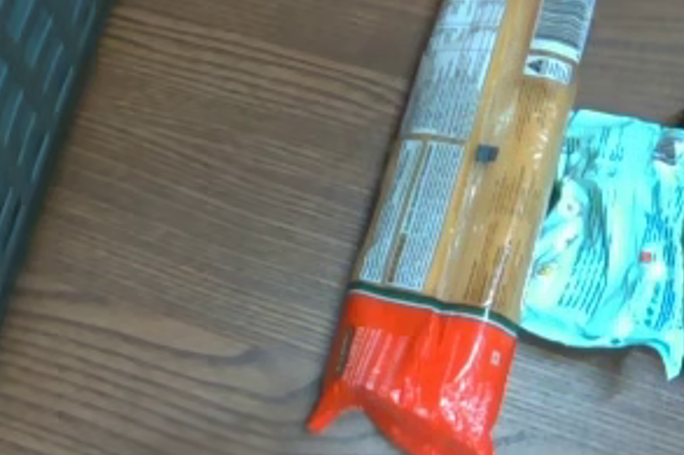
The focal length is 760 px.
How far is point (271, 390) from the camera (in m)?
0.365
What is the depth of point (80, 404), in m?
0.368
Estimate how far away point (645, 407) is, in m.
0.353
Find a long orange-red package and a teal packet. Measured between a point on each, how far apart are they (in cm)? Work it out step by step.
Long orange-red package: at (426, 341), depth ≈ 32.5 cm
Teal packet: at (601, 299), depth ≈ 33.6 cm
Offset in the image plane ≈ 8.2 cm
Depth offset = 33.6 - 32.5 = 1.1 cm
Straight-line distance = √(offset in the image plane² + depth offset²) = √(8.2² + 1.1²) = 8.3 cm
